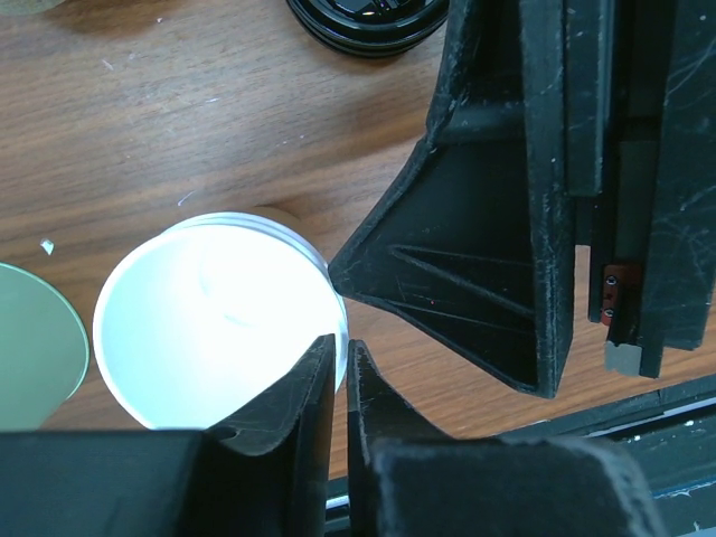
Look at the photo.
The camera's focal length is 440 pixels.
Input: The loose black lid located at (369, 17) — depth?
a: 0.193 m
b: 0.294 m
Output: a
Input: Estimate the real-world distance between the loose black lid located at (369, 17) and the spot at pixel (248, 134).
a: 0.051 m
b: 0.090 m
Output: b
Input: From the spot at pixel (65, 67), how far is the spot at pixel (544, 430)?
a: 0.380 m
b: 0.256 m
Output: a
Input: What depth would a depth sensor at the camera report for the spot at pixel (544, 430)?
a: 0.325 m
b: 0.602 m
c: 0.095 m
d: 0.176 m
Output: a
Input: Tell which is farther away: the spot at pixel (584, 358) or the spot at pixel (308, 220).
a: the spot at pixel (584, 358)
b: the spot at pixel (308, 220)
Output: a
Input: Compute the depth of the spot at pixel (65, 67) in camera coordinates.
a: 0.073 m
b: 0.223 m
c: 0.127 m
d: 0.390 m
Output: b
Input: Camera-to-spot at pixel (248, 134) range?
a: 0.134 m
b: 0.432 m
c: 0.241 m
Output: c
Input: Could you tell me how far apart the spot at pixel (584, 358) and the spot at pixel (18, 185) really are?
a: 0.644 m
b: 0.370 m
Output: b
